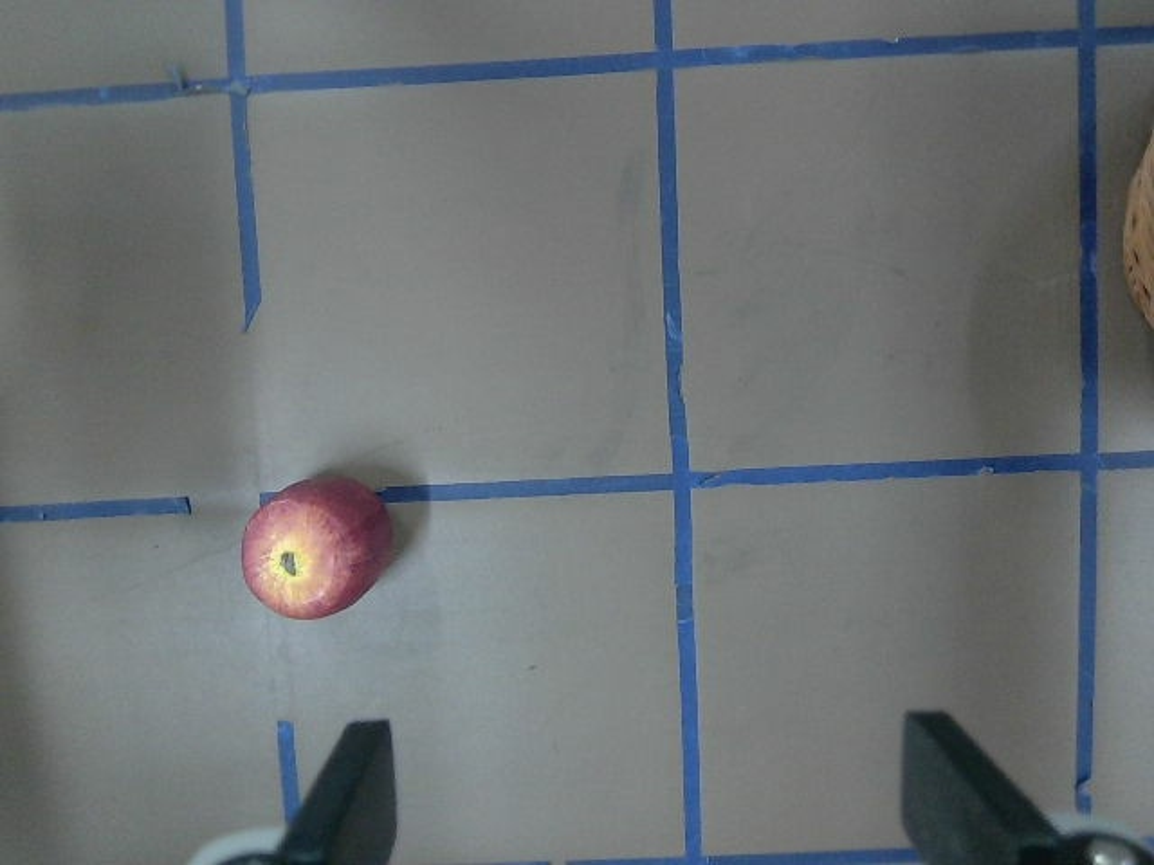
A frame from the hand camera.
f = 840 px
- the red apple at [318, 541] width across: 8.1 centimeters
